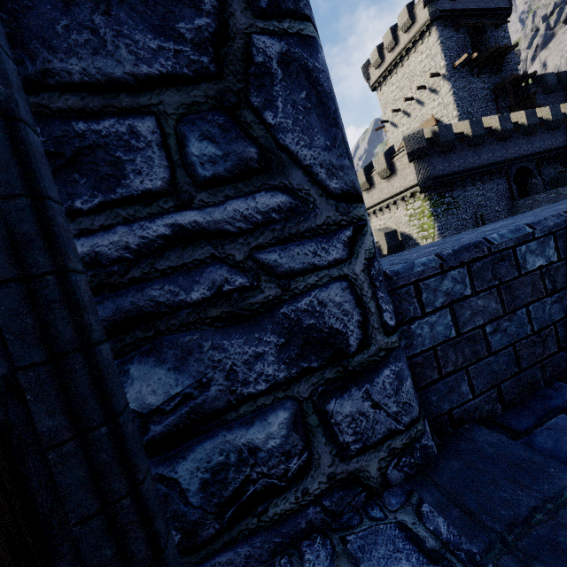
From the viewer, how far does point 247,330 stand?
1168 millimetres

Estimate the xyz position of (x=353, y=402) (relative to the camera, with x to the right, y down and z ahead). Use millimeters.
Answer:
(317, 543, 1293)

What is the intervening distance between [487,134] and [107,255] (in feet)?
95.4

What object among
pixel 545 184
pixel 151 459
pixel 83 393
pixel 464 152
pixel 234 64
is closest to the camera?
pixel 83 393

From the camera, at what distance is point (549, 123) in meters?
23.7

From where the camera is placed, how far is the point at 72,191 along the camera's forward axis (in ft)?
3.30

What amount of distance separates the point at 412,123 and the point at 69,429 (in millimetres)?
40688

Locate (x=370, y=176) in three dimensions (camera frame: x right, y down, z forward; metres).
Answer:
(7.88, -9.64, 25.59)

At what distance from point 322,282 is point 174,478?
38.1 inches

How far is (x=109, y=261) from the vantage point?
1.03 m

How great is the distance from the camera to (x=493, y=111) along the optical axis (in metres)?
29.2

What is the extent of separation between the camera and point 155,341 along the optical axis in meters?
1.07

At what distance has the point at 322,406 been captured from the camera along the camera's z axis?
1252 millimetres

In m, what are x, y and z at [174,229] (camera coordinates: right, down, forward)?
(-0.42, -0.21, 1.10)

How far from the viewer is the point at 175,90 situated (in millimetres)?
1113

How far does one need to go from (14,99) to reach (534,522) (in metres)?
2.04

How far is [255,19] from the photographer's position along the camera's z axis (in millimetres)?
1211

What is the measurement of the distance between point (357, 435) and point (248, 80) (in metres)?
1.63

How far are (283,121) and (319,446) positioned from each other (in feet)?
4.67

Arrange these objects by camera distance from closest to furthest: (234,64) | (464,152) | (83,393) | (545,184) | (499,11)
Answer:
(83,393), (234,64), (464,152), (545,184), (499,11)

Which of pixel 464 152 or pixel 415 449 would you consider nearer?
pixel 415 449

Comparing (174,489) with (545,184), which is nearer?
(174,489)
